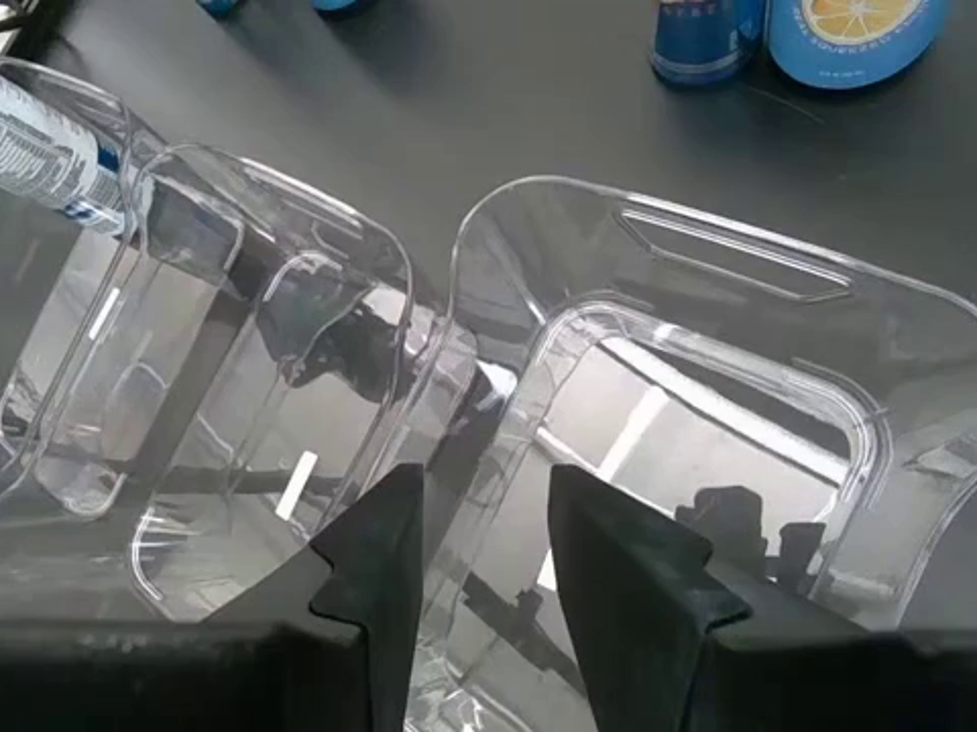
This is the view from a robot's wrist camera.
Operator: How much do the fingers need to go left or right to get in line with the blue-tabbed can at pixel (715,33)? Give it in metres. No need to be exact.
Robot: 0.11 metres to the right
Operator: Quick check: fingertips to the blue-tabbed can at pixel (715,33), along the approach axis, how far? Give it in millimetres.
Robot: around 219 millimetres
